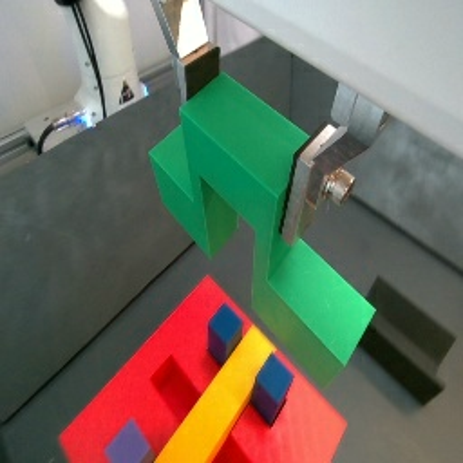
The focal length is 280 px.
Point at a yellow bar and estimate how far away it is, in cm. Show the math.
Location: (201, 434)
Endpoints: (203, 393), (238, 418)
Span in the image = sqrt((238 - 203)^2 + (418 - 393)^2) = 43 px
Physical span ≈ 4.4 cm
Distance from the camera = focal length * physical span / span in the image = 280 * 4.4 / 43 = 28.7 cm
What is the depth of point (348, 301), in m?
0.160
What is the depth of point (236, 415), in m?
0.304
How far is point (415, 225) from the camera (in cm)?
54.7
